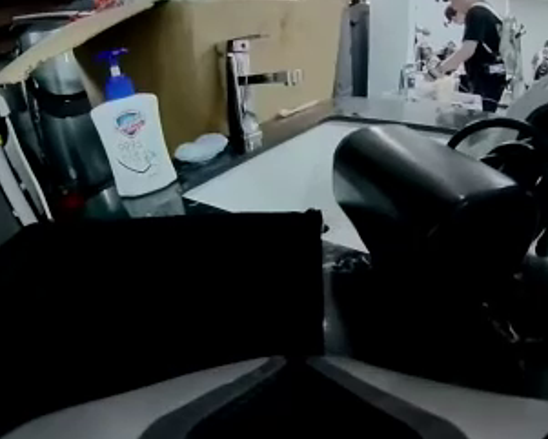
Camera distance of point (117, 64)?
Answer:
27 cm
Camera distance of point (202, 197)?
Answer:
34 cm
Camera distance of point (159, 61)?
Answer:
43 cm
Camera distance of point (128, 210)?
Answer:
31 cm
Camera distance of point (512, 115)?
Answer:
15 cm
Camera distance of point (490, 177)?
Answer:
9 cm
